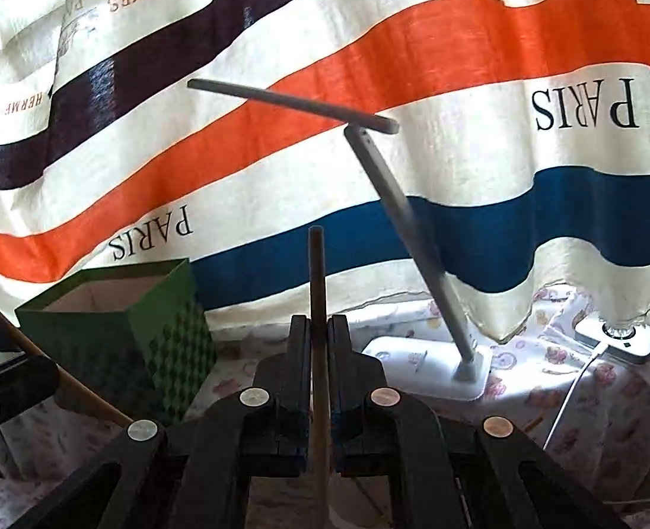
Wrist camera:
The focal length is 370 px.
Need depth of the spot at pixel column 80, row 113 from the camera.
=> ~0.274 metres
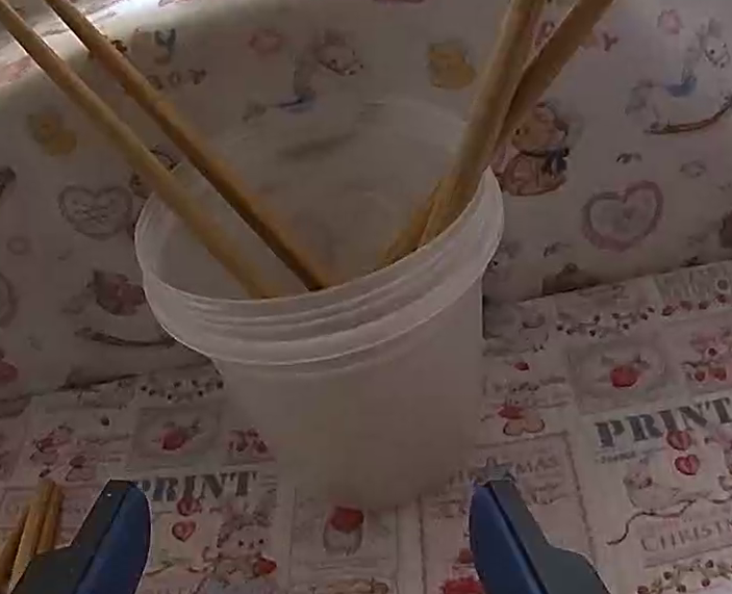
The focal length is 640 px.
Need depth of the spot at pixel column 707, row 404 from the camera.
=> ~0.205 metres
